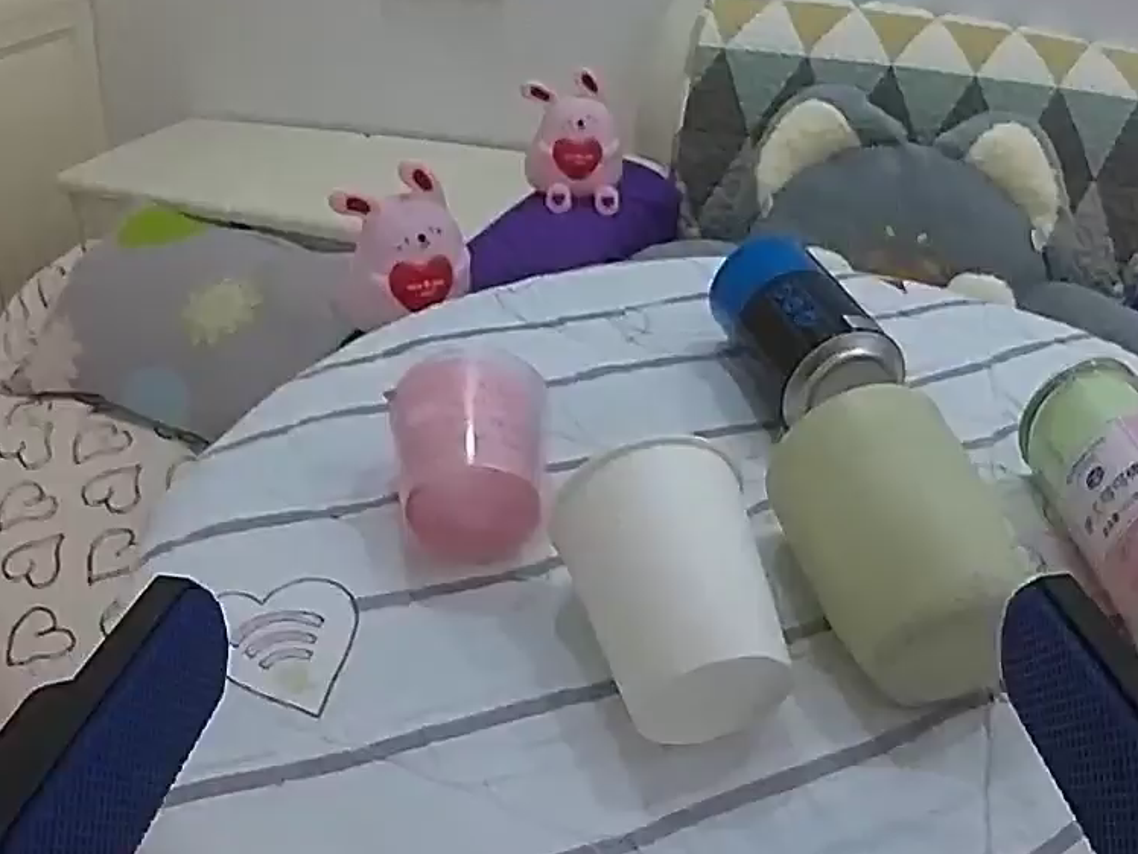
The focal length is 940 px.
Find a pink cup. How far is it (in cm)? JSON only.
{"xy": [463, 413], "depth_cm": 35.8}
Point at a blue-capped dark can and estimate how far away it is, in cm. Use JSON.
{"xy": [784, 309], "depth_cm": 44.5}
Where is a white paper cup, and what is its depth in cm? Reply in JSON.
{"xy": [648, 522], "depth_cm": 29.8}
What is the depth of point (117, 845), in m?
0.075
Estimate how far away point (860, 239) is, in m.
1.006
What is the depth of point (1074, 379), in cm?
38.2
